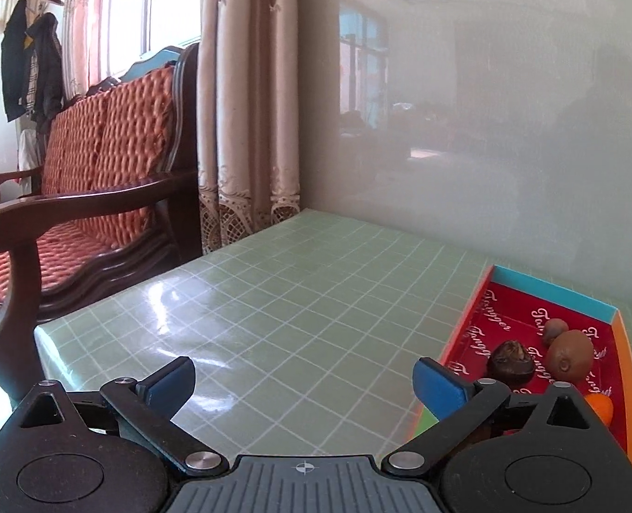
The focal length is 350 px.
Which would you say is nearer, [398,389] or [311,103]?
[398,389]

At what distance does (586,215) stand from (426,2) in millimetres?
431

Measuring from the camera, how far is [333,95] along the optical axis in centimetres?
61.2

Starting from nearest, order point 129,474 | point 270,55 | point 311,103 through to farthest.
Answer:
point 129,474 → point 270,55 → point 311,103

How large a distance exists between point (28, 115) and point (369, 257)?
6.974ft

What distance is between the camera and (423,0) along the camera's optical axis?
0.45m

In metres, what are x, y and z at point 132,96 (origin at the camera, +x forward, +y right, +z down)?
(0.801, -0.510, -0.462)

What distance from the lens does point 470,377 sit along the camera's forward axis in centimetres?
26.3

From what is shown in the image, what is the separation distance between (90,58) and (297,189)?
1.52 meters

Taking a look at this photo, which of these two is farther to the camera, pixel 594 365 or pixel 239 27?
pixel 239 27

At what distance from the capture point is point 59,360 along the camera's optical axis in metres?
0.25

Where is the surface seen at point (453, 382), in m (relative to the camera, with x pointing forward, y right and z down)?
(0.103, 0.046, 0.041)

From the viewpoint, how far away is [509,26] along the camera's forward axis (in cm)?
38.9

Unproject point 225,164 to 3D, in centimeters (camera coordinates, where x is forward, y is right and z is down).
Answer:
(61.9, -16.8, -17.5)

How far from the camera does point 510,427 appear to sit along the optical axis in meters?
0.08

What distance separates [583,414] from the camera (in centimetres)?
6.5

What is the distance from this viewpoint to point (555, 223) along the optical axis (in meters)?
0.45

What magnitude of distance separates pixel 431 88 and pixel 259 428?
1.790ft

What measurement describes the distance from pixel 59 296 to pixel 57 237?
582 mm

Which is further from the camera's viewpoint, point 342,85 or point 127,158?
point 127,158

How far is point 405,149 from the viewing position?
56.9cm

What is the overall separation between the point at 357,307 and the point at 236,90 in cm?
45.4

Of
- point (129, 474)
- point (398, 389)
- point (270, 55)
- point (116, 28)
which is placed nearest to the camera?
point (129, 474)
